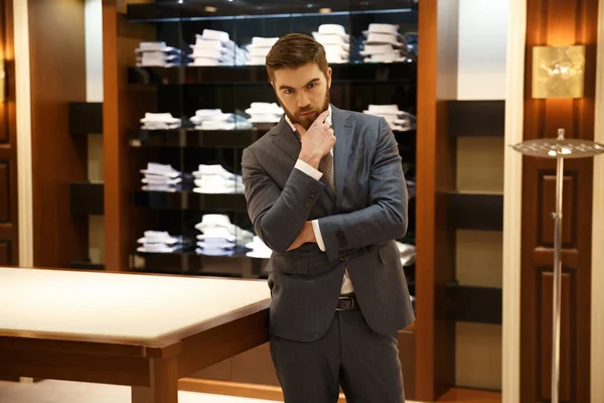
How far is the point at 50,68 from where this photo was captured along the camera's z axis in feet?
19.3

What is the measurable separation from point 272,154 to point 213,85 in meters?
3.22

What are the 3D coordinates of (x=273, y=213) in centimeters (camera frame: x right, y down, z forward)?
(-8, 3, 252)

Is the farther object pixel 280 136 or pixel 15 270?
pixel 15 270

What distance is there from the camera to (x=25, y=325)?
101 inches

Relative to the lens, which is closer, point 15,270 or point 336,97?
point 15,270

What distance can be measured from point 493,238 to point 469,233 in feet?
0.48

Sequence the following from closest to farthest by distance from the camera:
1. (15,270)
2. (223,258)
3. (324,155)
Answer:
(324,155) < (15,270) < (223,258)

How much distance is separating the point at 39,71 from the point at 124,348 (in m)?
3.86

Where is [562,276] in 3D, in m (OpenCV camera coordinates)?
(1.39, 0.40, 4.76)

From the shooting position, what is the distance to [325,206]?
2.62m

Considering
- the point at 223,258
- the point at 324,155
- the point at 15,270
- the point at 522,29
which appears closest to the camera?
the point at 324,155

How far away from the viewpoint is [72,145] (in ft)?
20.1

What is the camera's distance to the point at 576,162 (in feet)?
15.3

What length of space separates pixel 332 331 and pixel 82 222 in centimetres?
403

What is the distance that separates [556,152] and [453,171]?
4.11 ft

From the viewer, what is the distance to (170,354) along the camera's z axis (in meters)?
2.31

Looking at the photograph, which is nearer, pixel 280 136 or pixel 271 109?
pixel 280 136

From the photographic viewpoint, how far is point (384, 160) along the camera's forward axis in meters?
2.64

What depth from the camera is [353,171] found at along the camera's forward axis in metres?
2.63

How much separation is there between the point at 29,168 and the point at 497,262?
9.92 feet

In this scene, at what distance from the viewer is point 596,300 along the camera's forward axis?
183 inches

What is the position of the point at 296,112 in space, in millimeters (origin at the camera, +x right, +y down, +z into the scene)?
(-16, -262, 2617)
